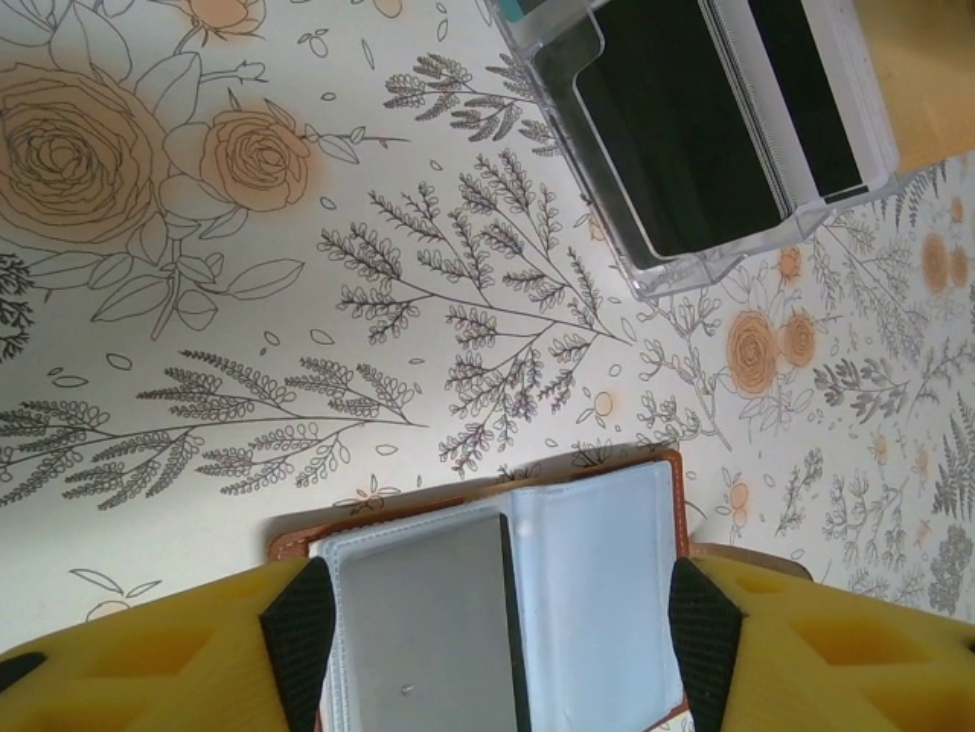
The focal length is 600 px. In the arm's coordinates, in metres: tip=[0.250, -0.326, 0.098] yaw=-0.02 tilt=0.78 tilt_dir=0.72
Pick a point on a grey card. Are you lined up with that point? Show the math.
Grey card: pixel (424, 606)
Where the gripper would land if lowered straight down: (324, 507)
Offset right in the image ≈ 0.024 m
Offset up in the image ≈ -0.029 m
Image right, in the arm's axes = (cos(yaw), sin(yaw)) = (cos(-0.02), sin(-0.02)) = (1.000, -0.020)
Image up, in the arm's axes = (-sin(yaw), cos(yaw)) = (0.020, 1.000)
Move = offset right × image right + offset up × image up = 0.024 × (1.000, -0.020) + (-0.029) × (0.020, 1.000) = (0.023, -0.029) m
Goal = tip + move = (0.250, -0.326) + (0.023, -0.029) = (0.273, -0.355) m
Distance to move = √(0.023² + (-0.029)²) = 0.037 m
Lined up (within 0.02 m)? 0.037 ≥ 0.02, so no
